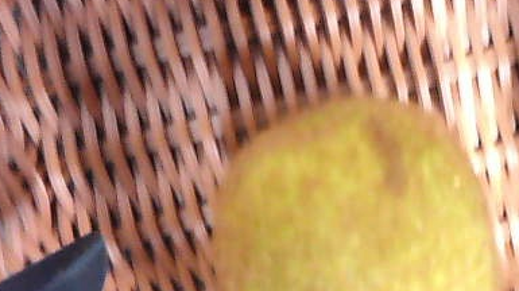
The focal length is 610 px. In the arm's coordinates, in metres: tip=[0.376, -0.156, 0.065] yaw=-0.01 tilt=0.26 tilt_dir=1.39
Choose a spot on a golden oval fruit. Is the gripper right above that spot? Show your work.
Golden oval fruit: pixel (357, 260)
Going straight down, the gripper lands at: (339, 246)
Error right in the image ≈ 0.003 m
Error up in the image ≈ 0.003 m
Image right, in the arm's axes = (cos(yaw), sin(yaw)) = (cos(-0.01), sin(-0.01)) = (1.000, -0.010)
Image up, in the arm's axes = (-sin(yaw), cos(yaw)) = (0.010, 1.000)
Move = error right · image right + error up · image up = 0.003 · (1.000, -0.010) + 0.003 · (0.010, 1.000) = (0.003, 0.003) m
Goal = tip + move = (0.376, -0.156) + (0.003, 0.003) = (0.379, -0.153) m
Length of the move = √(0.003² + 0.003²) = 0.004 m
Lined up (within 0.02 m)? 0.004 < 0.02, so yes
